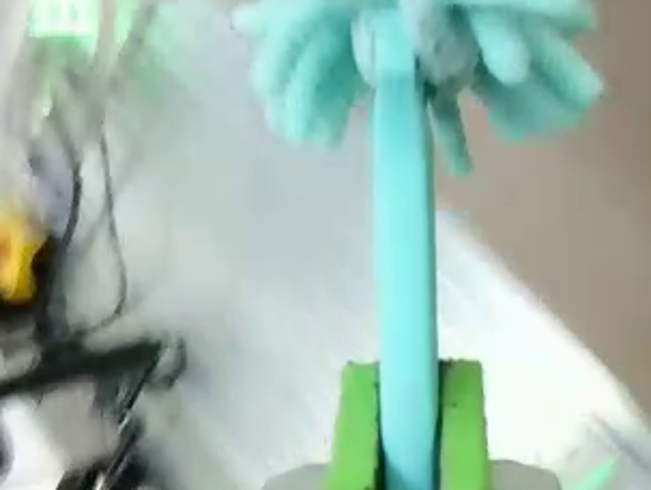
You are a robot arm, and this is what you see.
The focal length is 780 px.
Question: Can you tell if the point at x=93, y=104 is more than 40 cm away from the camera? Write 1 for yes and 0 for no.
Answer: 1

Question: If I'm looking through this camera, how far away is the point at x=183, y=211 (centimetres)? Number only.
Answer: 77.1

Question: What's the range from the camera to the point at x=329, y=323 (centimetres)? Number only.
Answer: 69.1

Question: What distance is there between the point at x=404, y=166 and the point at x=93, y=104 (centimetres)? Number only.
Answer: 75.0

